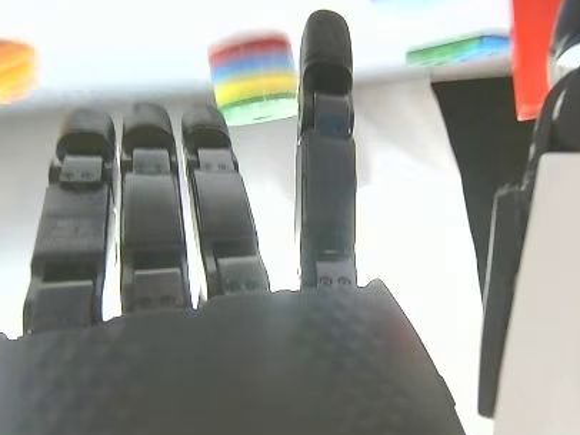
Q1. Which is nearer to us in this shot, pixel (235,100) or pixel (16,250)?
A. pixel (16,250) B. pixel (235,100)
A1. B.

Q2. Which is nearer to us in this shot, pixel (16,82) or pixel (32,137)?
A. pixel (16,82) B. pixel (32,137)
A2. A.

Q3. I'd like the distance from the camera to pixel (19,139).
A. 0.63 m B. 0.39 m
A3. B.

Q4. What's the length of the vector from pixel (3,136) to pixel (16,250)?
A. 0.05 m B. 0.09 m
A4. B.

